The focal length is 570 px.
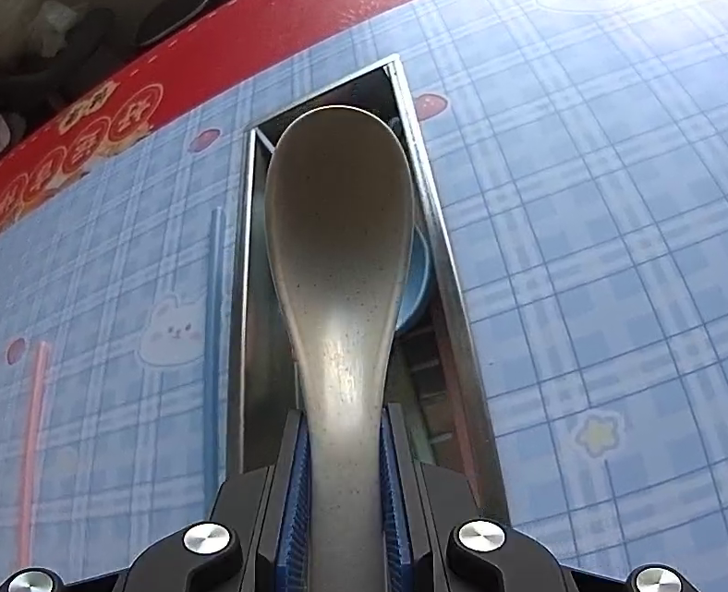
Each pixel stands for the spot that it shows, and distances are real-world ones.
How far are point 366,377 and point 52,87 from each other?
119.4 centimetres

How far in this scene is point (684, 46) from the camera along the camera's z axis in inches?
9.86

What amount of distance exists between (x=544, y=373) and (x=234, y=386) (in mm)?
117

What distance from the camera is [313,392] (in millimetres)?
121

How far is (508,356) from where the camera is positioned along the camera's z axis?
21.4 centimetres

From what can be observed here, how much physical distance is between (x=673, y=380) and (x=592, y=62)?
183mm

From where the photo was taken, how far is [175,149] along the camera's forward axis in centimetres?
42.3

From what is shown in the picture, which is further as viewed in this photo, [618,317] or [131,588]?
[618,317]

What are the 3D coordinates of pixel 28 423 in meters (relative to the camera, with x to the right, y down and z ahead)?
(-0.227, 0.087, 0.332)

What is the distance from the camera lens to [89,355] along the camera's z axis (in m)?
0.338

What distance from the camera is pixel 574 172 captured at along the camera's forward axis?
244 millimetres

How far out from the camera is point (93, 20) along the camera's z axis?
1.052m

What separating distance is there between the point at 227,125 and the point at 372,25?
0.431ft

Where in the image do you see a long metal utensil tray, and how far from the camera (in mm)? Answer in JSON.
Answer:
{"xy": [467, 346], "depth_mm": 178}

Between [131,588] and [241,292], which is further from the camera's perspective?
[241,292]

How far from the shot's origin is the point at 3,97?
3.186ft

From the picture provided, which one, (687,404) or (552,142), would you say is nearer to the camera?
(687,404)

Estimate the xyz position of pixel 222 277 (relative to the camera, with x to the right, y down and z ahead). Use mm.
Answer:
(-80, -10, 315)

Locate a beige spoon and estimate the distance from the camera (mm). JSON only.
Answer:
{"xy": [338, 254], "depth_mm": 134}
